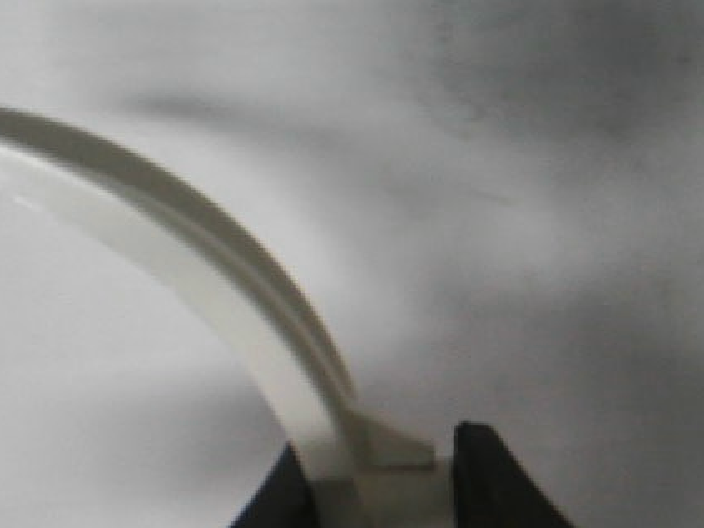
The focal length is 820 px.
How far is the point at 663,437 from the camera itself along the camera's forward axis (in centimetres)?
16.5

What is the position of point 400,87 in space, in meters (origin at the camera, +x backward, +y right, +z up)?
(-0.153, 0.009, 0.033)

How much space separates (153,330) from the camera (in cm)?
16.3

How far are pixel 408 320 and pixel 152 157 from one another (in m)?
0.058

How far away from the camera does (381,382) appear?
16.4 centimetres

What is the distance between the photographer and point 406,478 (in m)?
0.107

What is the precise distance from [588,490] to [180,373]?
0.086 metres

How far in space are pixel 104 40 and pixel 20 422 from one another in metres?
0.076

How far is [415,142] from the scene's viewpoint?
155mm

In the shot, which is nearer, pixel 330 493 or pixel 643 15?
pixel 330 493

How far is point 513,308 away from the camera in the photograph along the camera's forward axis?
0.161 meters

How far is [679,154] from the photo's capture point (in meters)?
0.153

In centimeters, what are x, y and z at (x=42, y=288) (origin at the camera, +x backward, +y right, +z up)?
(-16.2, -6.0, -0.5)

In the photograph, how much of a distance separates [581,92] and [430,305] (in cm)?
4.9

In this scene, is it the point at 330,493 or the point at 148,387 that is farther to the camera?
the point at 148,387

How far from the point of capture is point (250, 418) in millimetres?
166

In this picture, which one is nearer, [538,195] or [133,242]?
[133,242]

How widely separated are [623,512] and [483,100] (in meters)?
0.089

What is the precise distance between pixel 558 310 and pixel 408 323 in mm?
30

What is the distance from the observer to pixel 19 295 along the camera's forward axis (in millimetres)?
162

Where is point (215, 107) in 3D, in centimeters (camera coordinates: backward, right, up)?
(-15.4, -2.5, 2.9)
